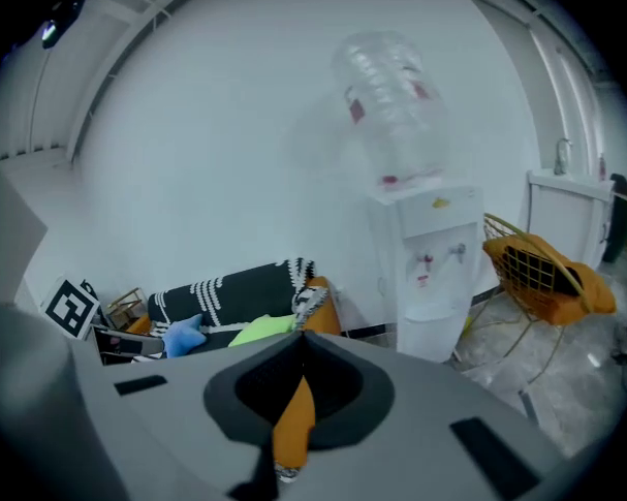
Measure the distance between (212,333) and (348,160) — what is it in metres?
1.12

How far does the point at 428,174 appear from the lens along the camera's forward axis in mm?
352

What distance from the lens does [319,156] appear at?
1.789ft

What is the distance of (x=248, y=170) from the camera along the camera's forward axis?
0.58 meters

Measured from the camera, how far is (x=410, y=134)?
1.013 feet

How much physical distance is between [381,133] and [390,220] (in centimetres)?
23.2

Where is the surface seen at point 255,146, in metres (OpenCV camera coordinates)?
(-0.229, -0.422, 0.541)

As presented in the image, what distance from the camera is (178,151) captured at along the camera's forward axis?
54.7 centimetres

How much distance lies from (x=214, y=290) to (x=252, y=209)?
1.657 ft

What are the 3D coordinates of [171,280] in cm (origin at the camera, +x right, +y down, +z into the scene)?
(-101.6, 21.0, 87.3)

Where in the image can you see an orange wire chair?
(539, 264)

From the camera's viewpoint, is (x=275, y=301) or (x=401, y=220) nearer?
(x=401, y=220)

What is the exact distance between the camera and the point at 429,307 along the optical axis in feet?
1.45

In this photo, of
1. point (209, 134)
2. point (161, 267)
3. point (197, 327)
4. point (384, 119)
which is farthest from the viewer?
point (161, 267)

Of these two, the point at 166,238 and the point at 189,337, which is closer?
the point at 189,337

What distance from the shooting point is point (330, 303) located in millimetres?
617

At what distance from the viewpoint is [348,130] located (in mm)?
496

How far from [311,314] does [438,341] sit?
53.7 cm
